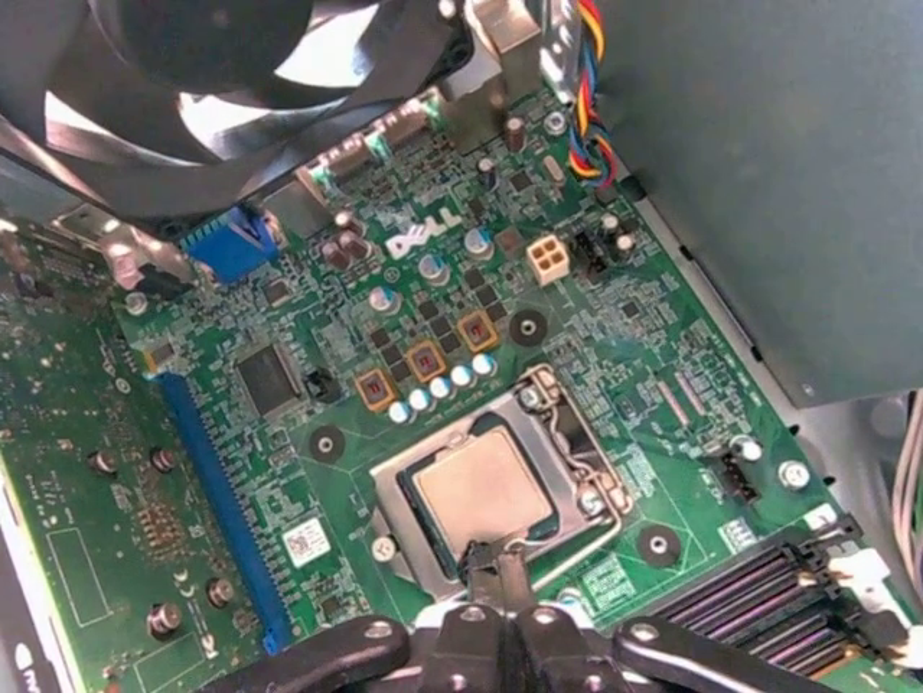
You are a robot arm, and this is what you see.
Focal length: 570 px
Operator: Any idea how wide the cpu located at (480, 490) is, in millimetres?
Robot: I'd put it at 32 millimetres.
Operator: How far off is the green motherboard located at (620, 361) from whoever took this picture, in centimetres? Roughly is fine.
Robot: That's 18 centimetres.
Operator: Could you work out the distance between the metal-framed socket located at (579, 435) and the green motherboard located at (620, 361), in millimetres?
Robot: Just about 27 millimetres.
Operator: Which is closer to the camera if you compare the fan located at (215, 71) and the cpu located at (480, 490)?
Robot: The nearer one is the fan.
